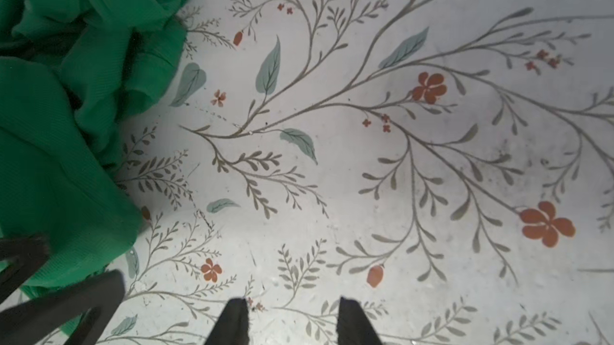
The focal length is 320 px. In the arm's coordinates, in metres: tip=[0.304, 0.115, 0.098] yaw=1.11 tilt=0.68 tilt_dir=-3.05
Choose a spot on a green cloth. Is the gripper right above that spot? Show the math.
Green cloth: pixel (51, 99)
Spot straight below the gripper: (352, 249)
Gap right in the image ≈ -0.168 m
Gap up in the image ≈ 0.081 m
Image right, in the arm's axes = (cos(yaw), sin(yaw)) = (cos(1.11), sin(1.11)) = (0.445, 0.896)
Image up, in the arm's axes = (-sin(yaw), cos(yaw)) = (-0.896, 0.445)
Move = gap right × image right + gap up × image up = -0.168 × (0.445, 0.896) + 0.081 × (-0.896, 0.445) = (-0.147, -0.114) m
Goal = tip + move = (0.304, 0.115) + (-0.147, -0.114) = (0.157, 0.001) m
Distance to move = √((-0.147)² + (-0.114)²) = 0.186 m
Lined up (within 0.02 m)? 0.186 ≥ 0.02, so no
